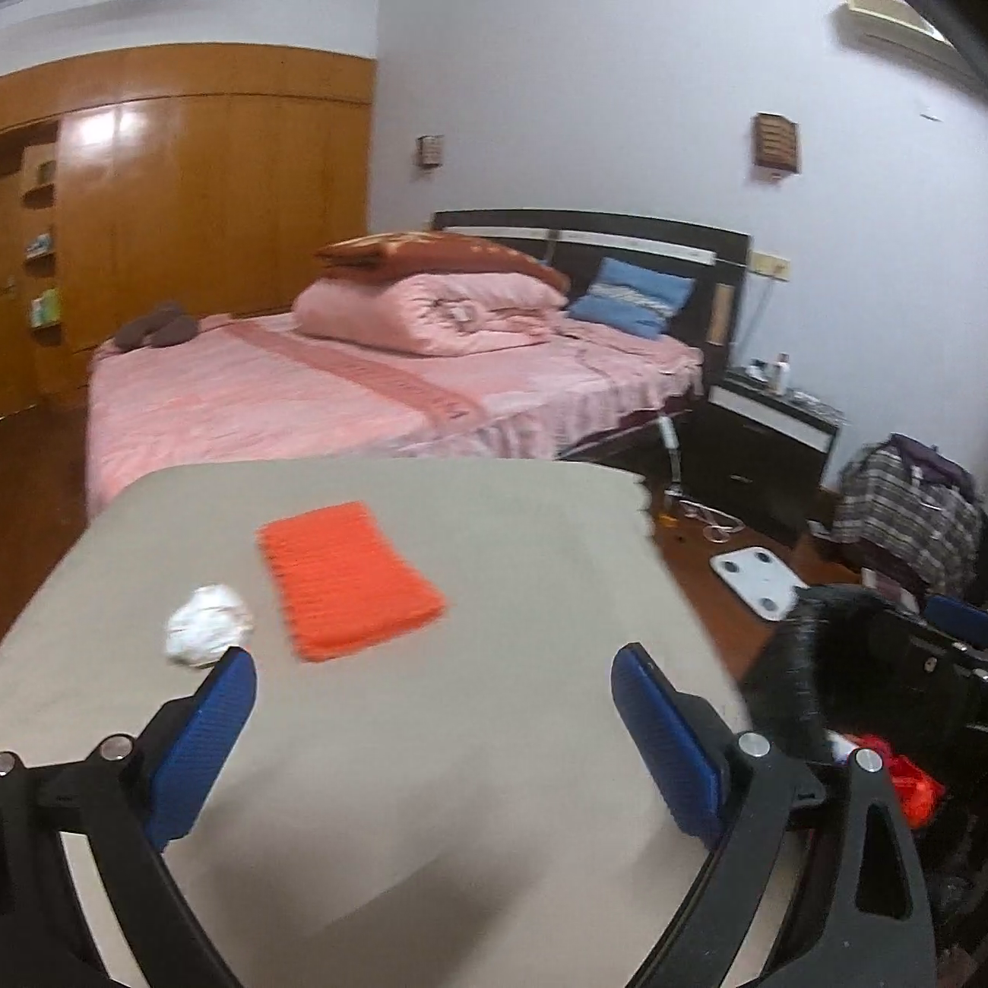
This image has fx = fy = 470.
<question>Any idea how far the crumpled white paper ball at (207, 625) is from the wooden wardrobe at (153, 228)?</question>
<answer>314.7 centimeters</answer>
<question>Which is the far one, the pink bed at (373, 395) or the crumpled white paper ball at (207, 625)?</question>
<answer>the pink bed</answer>
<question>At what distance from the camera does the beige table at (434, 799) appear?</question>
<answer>20.8 centimeters</answer>
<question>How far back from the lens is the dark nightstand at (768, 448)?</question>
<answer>123.3 centimeters</answer>
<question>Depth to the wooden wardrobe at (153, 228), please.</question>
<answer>213.9 centimeters</answer>
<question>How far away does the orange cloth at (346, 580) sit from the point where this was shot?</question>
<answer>32.8 centimeters</answer>
